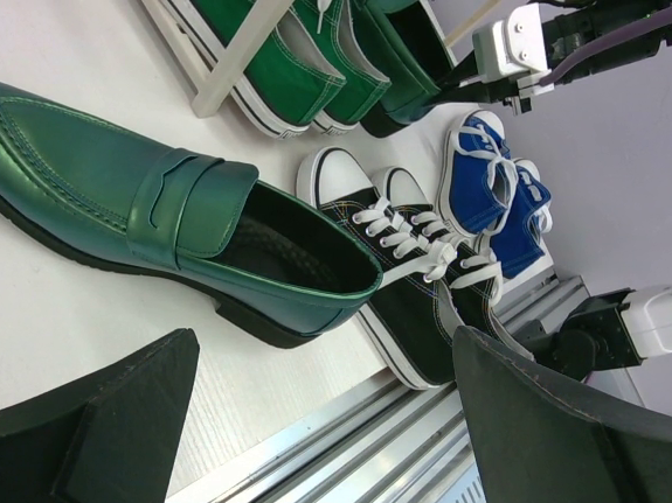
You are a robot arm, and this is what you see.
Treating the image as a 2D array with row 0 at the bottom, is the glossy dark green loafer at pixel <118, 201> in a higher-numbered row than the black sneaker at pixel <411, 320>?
yes
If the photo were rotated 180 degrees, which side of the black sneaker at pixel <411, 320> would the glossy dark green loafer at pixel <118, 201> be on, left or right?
right
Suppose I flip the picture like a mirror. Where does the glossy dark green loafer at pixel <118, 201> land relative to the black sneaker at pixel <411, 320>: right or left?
right
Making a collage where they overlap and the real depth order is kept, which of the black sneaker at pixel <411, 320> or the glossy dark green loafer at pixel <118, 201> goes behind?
the black sneaker
